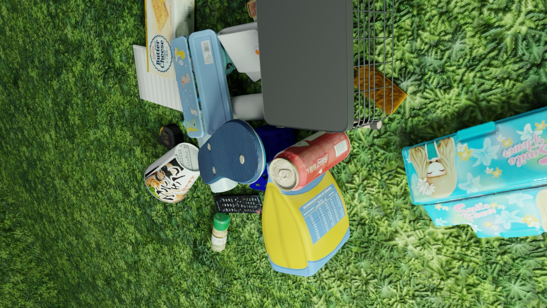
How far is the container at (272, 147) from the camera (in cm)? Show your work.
Edges: (269, 125), (263, 191)
True span ≈ 13.2 cm
Span in the image = √((269 − 263)² + (191 − 125)²) = 66 px
Focal length ≈ 390 px
Distance = focal length × true span / span in the image = 390 × 13.2 / 66 = 78.0 cm
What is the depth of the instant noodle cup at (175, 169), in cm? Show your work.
Edges: (147, 188), (198, 149)
True span ≈ 16.1 cm
Span in the image = √((198 − 147)² + (188 − 149)²) = 64 px
Distance = focal length × true span / span in the image = 390 × 16.1 / 64 = 98.1 cm
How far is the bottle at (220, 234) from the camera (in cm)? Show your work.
Edges: (222, 213), (218, 251)
True span ≈ 10.0 cm
Span in the image = √((222 − 218)² + (251 − 213)²) = 38 px
Distance = focal length × true span / span in the image = 390 × 10.0 / 38 = 102.6 cm
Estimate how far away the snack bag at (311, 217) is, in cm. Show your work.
Edges: (312, 180), (311, 275)
True span ≈ 17.2 cm
Span in the image = √((312 − 311)² + (275 − 180)²) = 95 px
Distance = focal length × true span / span in the image = 390 × 17.2 / 95 = 70.6 cm
